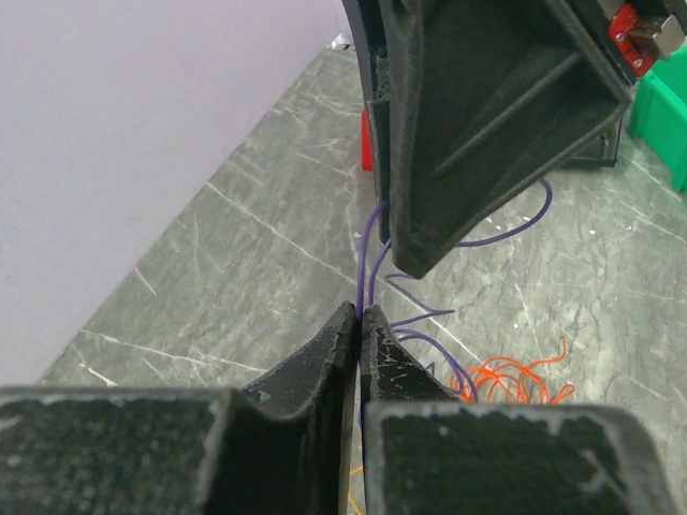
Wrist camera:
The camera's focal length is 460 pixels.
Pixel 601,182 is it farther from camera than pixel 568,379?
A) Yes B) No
A
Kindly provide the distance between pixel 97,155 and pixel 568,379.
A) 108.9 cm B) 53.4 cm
B
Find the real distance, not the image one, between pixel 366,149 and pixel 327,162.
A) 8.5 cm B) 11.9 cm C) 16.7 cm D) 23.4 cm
A
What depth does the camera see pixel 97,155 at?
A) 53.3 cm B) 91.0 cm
A
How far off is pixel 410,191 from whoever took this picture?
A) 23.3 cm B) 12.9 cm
B
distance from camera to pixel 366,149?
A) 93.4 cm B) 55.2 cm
B
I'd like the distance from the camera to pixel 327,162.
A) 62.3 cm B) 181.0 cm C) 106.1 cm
A
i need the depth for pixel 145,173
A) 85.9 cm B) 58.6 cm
B
